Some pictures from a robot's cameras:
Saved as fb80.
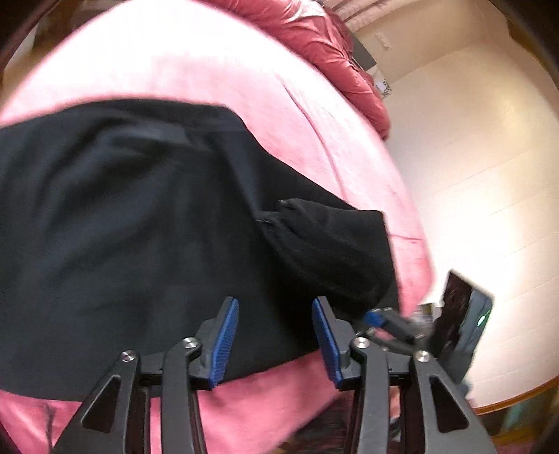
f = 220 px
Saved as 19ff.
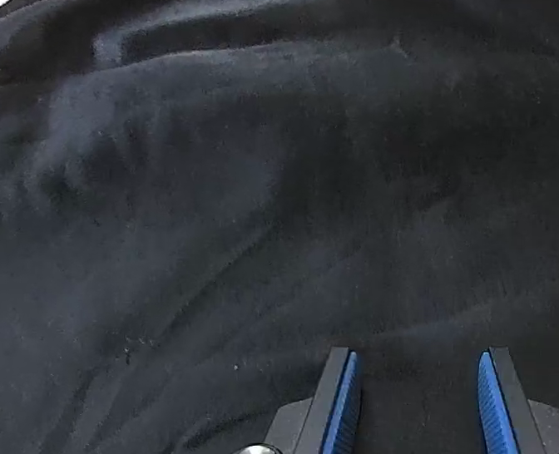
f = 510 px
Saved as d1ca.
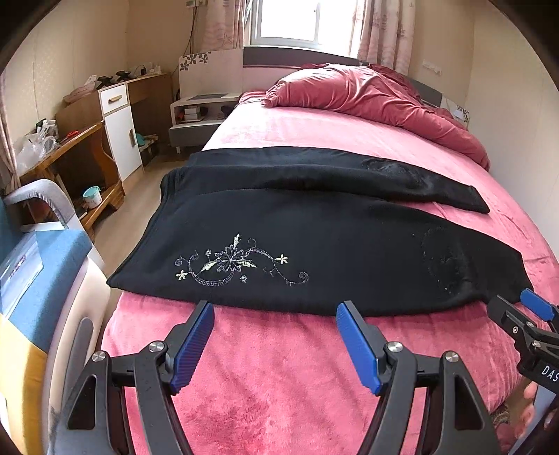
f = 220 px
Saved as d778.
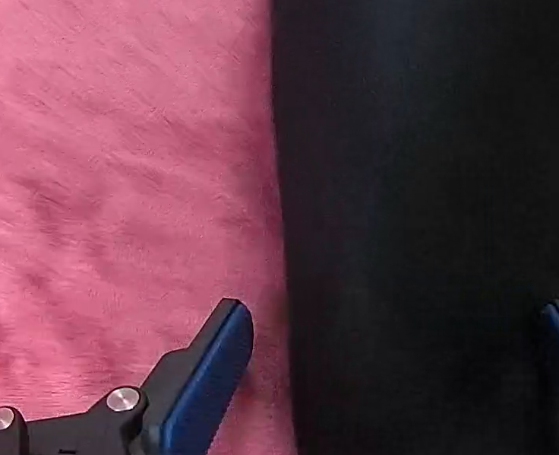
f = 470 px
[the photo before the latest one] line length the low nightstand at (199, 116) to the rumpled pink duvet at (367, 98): 125 cm
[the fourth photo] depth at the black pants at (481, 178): 12 cm
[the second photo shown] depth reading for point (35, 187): 15 cm
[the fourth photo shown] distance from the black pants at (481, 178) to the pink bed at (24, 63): 14 cm
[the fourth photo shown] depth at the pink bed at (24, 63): 12 cm
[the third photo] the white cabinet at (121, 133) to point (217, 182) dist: 123 cm
